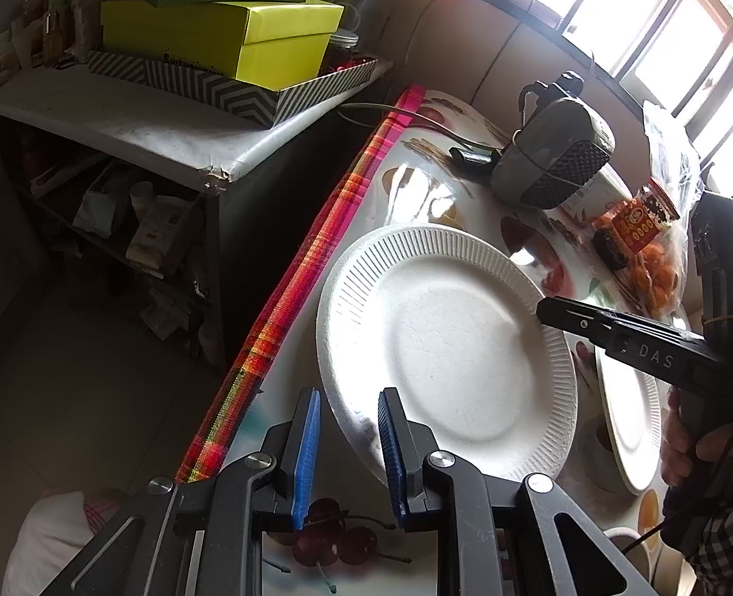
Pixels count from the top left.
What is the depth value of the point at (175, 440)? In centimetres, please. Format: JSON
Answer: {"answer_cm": 58.3}
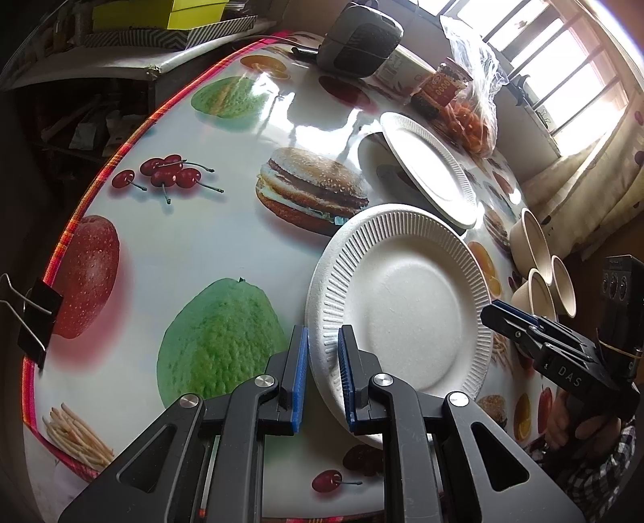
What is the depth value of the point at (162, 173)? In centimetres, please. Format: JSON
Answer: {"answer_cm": 13.9}
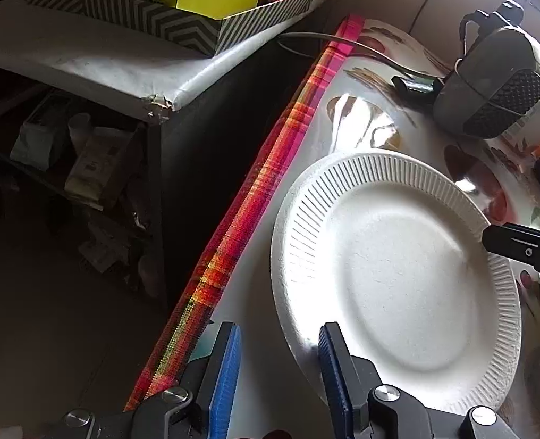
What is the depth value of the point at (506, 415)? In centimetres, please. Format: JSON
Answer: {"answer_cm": 13.9}
